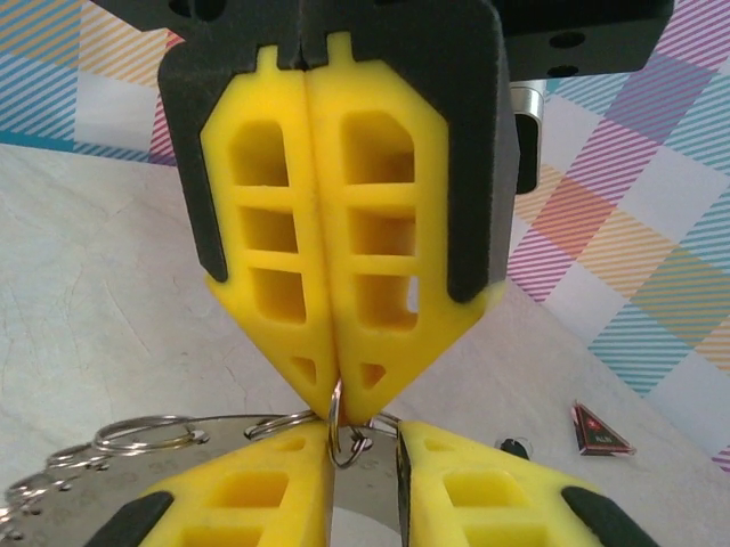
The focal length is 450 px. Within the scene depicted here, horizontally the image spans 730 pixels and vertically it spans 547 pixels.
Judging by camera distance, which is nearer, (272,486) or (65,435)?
(272,486)

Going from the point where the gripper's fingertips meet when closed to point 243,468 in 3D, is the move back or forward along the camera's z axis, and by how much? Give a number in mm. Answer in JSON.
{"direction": "back", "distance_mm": 22}

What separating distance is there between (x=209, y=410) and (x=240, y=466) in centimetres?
24.9

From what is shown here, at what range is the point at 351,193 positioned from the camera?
6.3 centimetres

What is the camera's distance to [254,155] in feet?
0.228

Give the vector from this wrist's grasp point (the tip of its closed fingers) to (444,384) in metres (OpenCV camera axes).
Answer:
(0.077, 0.067, 0.323)

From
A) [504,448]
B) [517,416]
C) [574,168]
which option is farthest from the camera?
[574,168]

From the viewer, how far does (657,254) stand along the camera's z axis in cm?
54.1

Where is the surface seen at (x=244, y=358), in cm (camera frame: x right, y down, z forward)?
(-9.0, 6.5, 34.9)

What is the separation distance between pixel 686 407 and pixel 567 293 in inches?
7.53

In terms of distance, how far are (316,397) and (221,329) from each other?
0.995ft

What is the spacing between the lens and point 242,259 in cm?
7.4

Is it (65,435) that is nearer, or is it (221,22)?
(221,22)

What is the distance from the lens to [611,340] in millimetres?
580

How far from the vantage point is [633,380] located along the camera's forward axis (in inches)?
21.99

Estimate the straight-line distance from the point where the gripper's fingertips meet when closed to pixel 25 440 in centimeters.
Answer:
24.1

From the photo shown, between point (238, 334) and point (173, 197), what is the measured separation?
8.82 inches

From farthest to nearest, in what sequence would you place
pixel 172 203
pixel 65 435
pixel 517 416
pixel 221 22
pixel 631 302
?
pixel 631 302 > pixel 172 203 > pixel 517 416 > pixel 65 435 > pixel 221 22

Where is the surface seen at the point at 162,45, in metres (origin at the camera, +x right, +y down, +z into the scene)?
(-0.235, -0.275, 0.530)

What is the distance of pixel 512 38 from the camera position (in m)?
0.083

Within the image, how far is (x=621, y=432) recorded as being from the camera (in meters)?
0.460

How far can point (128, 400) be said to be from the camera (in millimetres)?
283

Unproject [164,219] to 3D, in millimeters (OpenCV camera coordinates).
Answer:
(-202, -58, 463)

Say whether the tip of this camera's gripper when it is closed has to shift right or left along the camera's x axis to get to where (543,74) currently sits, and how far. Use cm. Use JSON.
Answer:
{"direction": "right", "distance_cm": 3.9}

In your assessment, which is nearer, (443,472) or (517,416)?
(443,472)

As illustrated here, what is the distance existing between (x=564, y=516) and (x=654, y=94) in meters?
0.646
